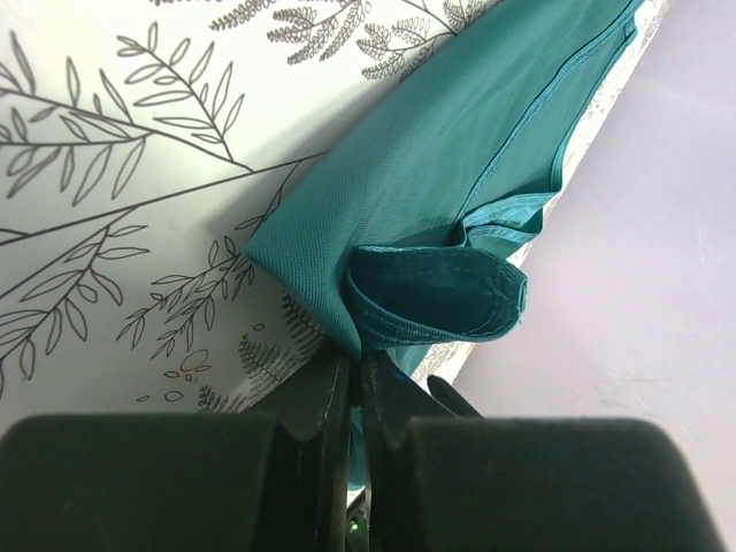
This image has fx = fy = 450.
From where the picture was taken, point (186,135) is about 0.08 meters away.
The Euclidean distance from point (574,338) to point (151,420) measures 0.64 meters.
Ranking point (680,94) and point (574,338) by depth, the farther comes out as point (574,338).
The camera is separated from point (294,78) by 0.09 meters.
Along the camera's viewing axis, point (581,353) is 0.60 meters out.
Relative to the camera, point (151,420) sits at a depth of 0.03 meters.
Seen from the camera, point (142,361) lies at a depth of 0.10 meters.
